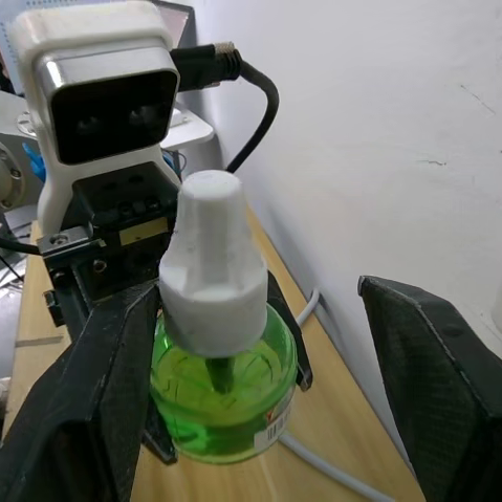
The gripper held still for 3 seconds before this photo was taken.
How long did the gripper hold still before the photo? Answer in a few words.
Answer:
3 seconds
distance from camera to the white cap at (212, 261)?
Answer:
0.09 m
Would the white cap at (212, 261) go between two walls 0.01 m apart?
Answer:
no
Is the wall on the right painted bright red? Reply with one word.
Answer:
No
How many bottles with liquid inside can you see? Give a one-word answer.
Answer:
One
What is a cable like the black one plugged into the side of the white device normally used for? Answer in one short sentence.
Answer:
It is used to carry power or data to a device.
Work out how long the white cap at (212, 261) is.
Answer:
0.04 m
